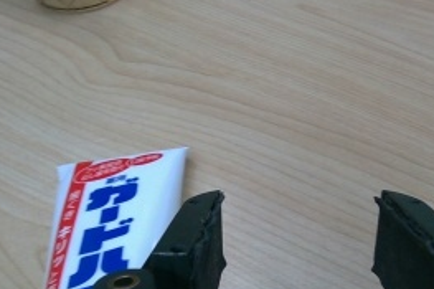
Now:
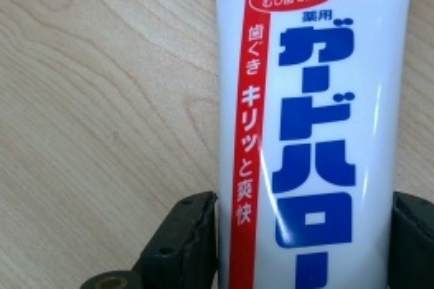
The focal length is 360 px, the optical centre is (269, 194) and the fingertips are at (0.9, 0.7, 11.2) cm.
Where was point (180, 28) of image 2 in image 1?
[38, 205]
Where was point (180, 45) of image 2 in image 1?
[37, 215]
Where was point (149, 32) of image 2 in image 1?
[14, 210]
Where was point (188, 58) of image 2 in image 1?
[42, 223]
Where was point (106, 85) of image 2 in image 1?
out of view
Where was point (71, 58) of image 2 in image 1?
out of view
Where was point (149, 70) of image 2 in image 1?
[11, 235]
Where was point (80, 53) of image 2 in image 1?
out of view
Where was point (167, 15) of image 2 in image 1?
[28, 198]
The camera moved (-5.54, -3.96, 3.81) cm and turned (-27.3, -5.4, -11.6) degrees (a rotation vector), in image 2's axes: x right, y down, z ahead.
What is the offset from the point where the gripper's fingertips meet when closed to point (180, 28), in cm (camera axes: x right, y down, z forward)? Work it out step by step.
Match in image 1: (38, 205)
Lens distortion: small
Corrected for the turn = (38, 205) rotated by (27.3, 5.4, 11.6) degrees = (77, -22)
Parallax in x = 77 - 180 = -103 px
Pixels from centre = 77 - 269 = -192 px
Depth = (focal length * move right - pixels from centre * move ahead) / parallax = (360 * (-5.54) - (-192) * 3.81) / (-103) = (-1994.4 - (-731.52)) / (-103) = -1262.88 / (-103) = 12.3 cm
Right of the camera = (x - centre x) * depth / focal length = (180 - 269) * 12.3 / 360 = -3.0 cm
Down from the camera = (y - centre y) * depth / focal length = (28 - 194) * 12.3 / 360 = -5.7 cm
From the fingertips = (right, down, depth) - fingertips = (-3.0, -5.7, 12.3) - (0.9, 0.7, 11.2) = (-3.9, -6.4, 1.1) cm
Is that point where the fingertips would close? no
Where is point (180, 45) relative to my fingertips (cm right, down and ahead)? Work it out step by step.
Match in image 1: (37, 215)
Lens distortion: small
Corrected for the turn = (37, 215) rotated by (27.3, 5.4, 11.6) degrees = (77, -10)
Parallax in x = 77 - 180 = -103 px
Pixels from centre = 77 - 269 = -192 px
Depth = (focal length * move right - pixels from centre * move ahead) / parallax = (360 * (-5.54) - (-192) * 3.81) / (-103) = (-1994.4 - (-731.52)) / (-103) = -1262.88 / (-103) = 12.3 cm
Right of the camera = (x - centre x) * depth / focal length = (180 - 269) * 12.3 / 360 = -3.0 cm
Down from the camera = (y - centre y) * depth / focal length = (45 - 194) * 12.3 / 360 = -5.1 cm
From the fingertips = (right, down, depth) - fingertips = (-3.0, -5.1, 12.3) - (0.9, 0.7, 11.2) = (-3.9, -5.8, 1.1) cm
Is that point where the fingertips would close? no
